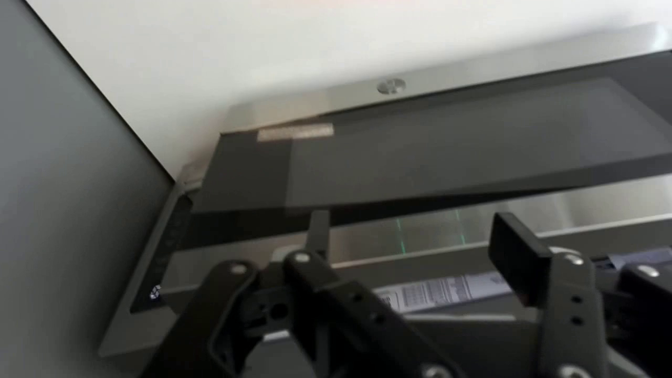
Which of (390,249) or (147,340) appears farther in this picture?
(147,340)

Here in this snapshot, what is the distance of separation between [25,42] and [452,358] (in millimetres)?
515

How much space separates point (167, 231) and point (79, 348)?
0.453 ft

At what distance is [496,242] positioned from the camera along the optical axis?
0.519 feet

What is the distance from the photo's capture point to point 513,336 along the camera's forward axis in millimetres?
90

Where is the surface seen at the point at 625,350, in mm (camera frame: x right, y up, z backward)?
(85, -47, -114)

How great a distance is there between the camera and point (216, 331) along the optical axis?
0.088 m

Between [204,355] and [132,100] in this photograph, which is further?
[132,100]

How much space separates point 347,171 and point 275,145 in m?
0.094

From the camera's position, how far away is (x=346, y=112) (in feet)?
1.351

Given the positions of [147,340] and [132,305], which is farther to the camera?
[132,305]

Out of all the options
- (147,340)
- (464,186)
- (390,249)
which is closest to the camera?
(390,249)

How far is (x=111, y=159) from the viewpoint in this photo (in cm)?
48.0

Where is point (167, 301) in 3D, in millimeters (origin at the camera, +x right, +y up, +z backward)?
(-126, -82, -284)

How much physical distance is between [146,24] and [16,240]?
259 mm

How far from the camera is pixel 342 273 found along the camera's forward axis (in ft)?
0.867

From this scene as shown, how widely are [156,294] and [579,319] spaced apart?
0.371m

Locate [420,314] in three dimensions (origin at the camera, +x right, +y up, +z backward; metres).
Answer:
(0.065, -0.097, -0.302)

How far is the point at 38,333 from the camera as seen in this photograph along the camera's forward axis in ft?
1.137

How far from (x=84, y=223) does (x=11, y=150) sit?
98mm

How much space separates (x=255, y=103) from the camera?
1.570 feet

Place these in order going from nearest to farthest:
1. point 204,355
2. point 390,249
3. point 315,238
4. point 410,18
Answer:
point 204,355 → point 315,238 → point 390,249 → point 410,18

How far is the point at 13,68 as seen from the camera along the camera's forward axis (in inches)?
15.16
